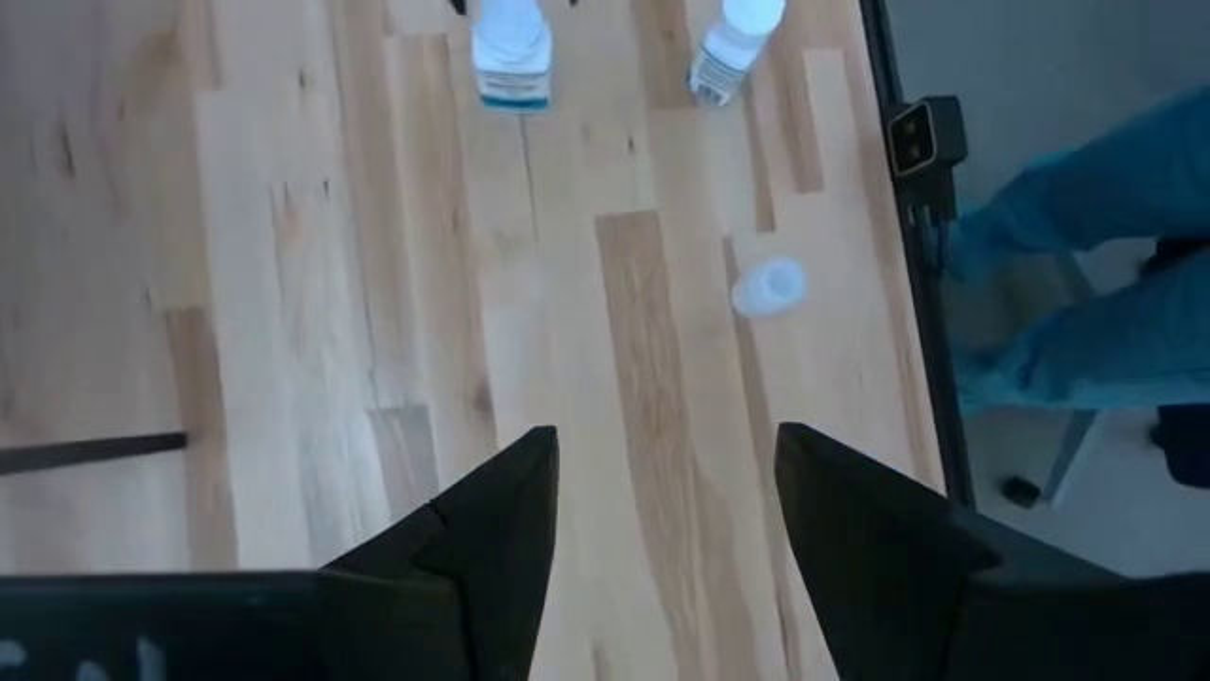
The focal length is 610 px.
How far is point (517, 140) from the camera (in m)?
0.439
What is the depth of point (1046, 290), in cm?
133.1
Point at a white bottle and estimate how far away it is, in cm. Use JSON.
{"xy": [738, 36], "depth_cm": 38.2}
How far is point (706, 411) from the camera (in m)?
0.441
